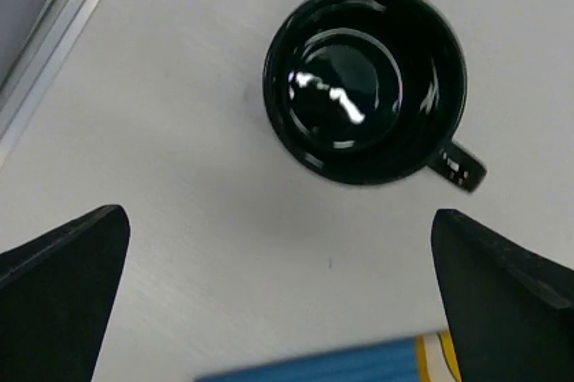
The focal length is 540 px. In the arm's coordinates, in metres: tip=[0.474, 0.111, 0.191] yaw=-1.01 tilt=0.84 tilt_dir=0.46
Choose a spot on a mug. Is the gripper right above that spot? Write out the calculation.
Mug: pixel (363, 84)
Spot straight below the gripper: (260, 171)
Offset right in the picture ≈ 0.059 m
Offset up in the picture ≈ 0.050 m
Picture right, in the arm's axes = (cos(yaw), sin(yaw)) = (cos(-1.01), sin(-1.01)) = (0.532, -0.847)
Picture up, in the arm's axes = (-sin(yaw), cos(yaw)) = (0.847, 0.532)
Move = offset right · picture right + offset up · picture up = 0.059 · (0.532, -0.847) + 0.050 · (0.847, 0.532) = (0.074, -0.023) m
Goal = tip + move = (0.474, 0.111) + (0.074, -0.023) = (0.548, 0.088) m
Length of the move = √(0.074² + (-0.023)²) = 0.077 m
Lined up (within 0.02 m)? 0.077 ≥ 0.02, so no
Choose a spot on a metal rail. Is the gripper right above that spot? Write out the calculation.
Metal rail: pixel (73, 25)
Spot straight below the gripper: (260, 171)
Offset right in the picture ≈ -0.109 m
Offset up in the picture ≈ 0.085 m
Picture right, in the arm's axes = (cos(yaw), sin(yaw)) = (cos(-1.01), sin(-1.01)) = (0.532, -0.847)
Picture up, in the arm's axes = (-sin(yaw), cos(yaw)) = (0.847, 0.532)
Move = offset right · picture right + offset up · picture up = -0.109 · (0.532, -0.847) + 0.085 · (0.847, 0.532) = (0.014, 0.138) m
Goal = tip + move = (0.474, 0.111) + (0.014, 0.138) = (0.488, 0.249) m
Length of the move = √(0.014² + 0.138²) = 0.139 m
Lined up (within 0.02 m)? 0.139 ≥ 0.02, so no
